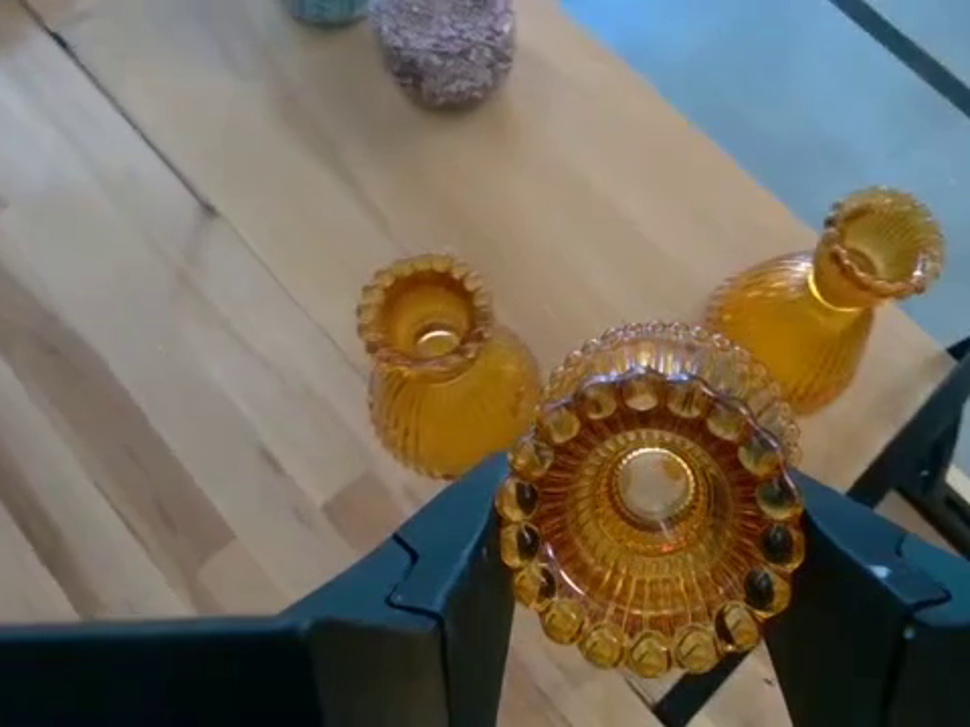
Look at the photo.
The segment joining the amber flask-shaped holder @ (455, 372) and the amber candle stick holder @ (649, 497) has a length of 12.0 centimeters.
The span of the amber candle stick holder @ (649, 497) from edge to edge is 3.7 centimeters.
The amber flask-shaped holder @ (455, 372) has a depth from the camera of 19.5 centimeters.
